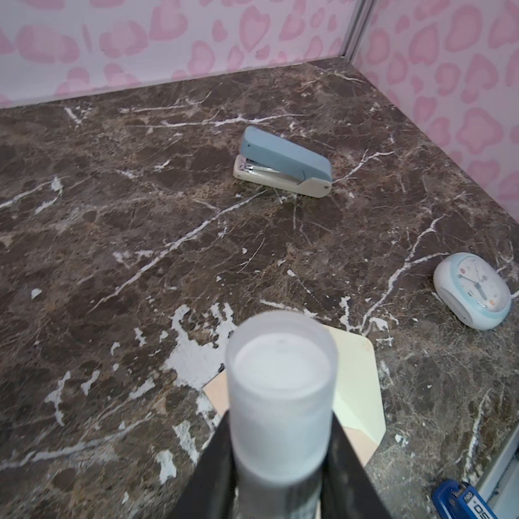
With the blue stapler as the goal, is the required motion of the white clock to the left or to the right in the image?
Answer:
Left
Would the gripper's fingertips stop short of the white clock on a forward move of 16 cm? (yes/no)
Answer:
Yes
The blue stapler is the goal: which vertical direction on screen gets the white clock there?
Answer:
Up
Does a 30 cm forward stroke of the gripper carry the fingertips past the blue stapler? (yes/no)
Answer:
No
